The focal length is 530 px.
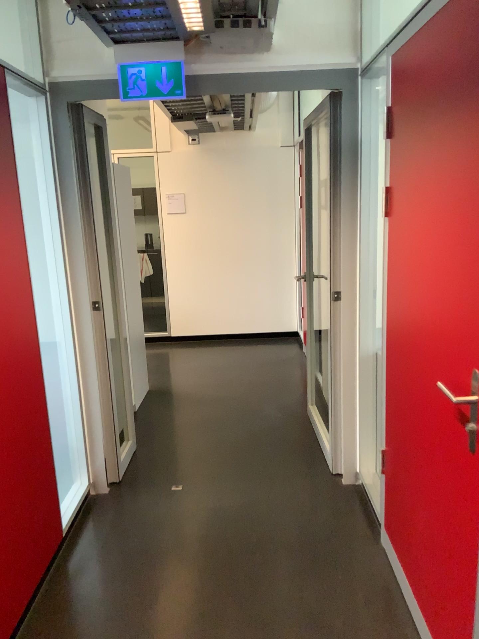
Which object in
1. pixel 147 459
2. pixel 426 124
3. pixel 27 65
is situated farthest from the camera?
pixel 147 459

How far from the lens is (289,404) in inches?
164

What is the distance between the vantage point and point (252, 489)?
295 cm

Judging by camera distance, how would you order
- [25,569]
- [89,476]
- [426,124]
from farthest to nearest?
[89,476] → [25,569] → [426,124]

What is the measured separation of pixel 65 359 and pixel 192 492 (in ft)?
3.36

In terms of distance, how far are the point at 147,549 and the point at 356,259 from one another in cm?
175

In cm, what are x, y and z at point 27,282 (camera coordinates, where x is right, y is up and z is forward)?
(-88, 13, 220)

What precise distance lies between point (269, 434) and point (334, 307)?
990 mm

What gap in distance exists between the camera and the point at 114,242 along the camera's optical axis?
3541 millimetres

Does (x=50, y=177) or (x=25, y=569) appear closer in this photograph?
(x=25, y=569)

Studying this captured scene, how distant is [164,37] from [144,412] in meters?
2.66

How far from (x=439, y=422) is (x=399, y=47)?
1312mm

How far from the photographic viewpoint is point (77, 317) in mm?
2785

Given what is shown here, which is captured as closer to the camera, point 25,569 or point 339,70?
point 25,569

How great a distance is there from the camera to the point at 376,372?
2617 mm

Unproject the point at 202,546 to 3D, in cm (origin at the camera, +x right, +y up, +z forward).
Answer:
(-17, -110, 248)

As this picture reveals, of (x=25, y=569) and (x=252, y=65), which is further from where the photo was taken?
(x=252, y=65)

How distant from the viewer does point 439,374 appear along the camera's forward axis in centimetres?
165

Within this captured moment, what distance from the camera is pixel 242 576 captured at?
2268mm

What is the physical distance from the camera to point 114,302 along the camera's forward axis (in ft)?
11.6

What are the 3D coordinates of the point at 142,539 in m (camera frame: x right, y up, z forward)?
(-0.47, -1.10, 2.56)

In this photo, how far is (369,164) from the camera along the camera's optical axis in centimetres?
253

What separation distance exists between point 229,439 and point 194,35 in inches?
96.2
